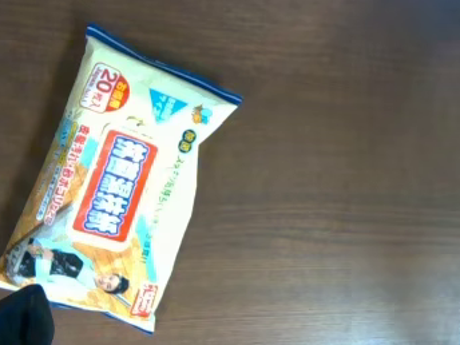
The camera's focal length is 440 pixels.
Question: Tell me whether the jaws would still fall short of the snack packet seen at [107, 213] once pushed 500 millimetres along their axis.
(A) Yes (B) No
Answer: (B) No

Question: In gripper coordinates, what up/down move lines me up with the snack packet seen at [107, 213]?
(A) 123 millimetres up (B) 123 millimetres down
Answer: (B) 123 millimetres down

